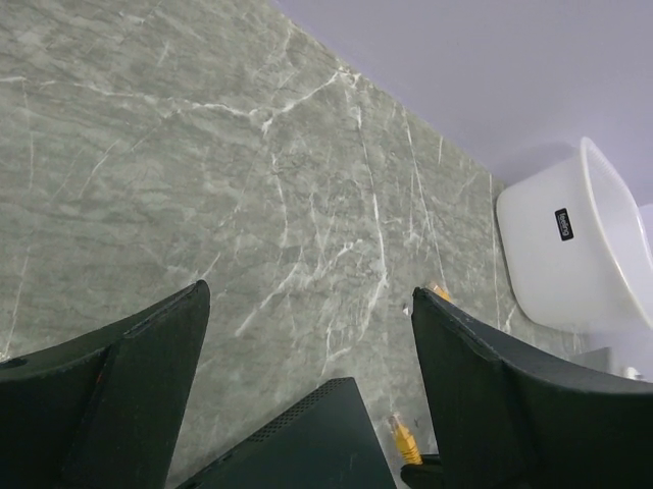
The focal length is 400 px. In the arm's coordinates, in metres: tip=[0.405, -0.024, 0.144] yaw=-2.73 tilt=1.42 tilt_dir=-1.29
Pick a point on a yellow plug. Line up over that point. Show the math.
Yellow plug: at (404, 440)
Spot straight below the gripper: (170, 351)
Gap right in the image ≈ 0.182 m
Gap up in the image ≈ -0.042 m
Image right, in the arm's axes = (cos(yaw), sin(yaw)) = (cos(-2.73), sin(-2.73)) = (-0.916, -0.400)
Image up, in the arm's axes = (-sin(yaw), cos(yaw)) = (0.400, -0.916)
Move = gap right × image right + gap up × image up = 0.182 × (-0.916, -0.400) + (-0.042) × (0.400, -0.916) = (-0.184, -0.034) m
New position = tip + move = (0.405, -0.024) + (-0.184, -0.034) = (0.221, -0.058) m
Distance to move = √((-0.184)² + (-0.034)²) = 0.187 m
Already lined up (within 0.02 m)? 0.187 ≥ 0.02, so no
